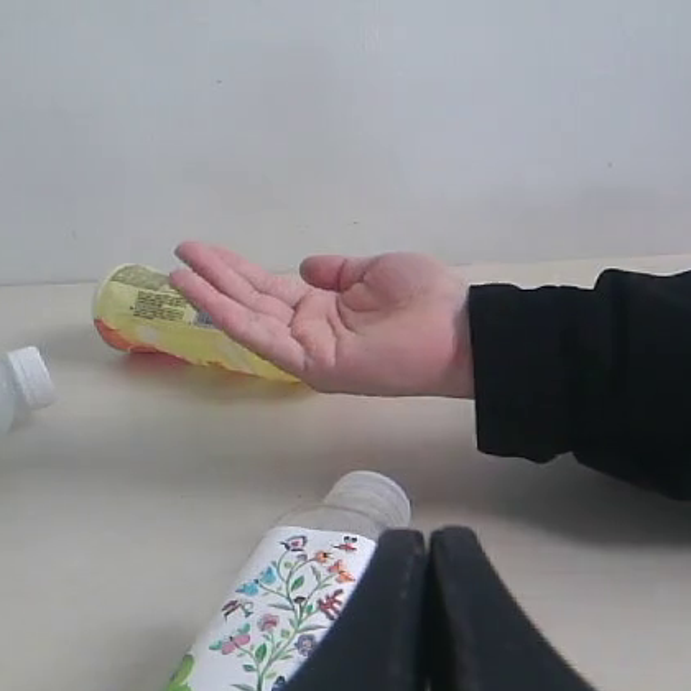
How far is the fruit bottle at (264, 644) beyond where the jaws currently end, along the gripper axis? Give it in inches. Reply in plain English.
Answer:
Only counting the approach direction, the fruit bottle at (264, 644) is forward of the fingertip plane by 4.9 inches.
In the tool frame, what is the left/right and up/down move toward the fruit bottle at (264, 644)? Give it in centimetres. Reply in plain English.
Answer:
The sideways and vertical offset from the gripper's axis to the fruit bottle at (264, 644) is 5.2 centimetres left and 11.2 centimetres down.
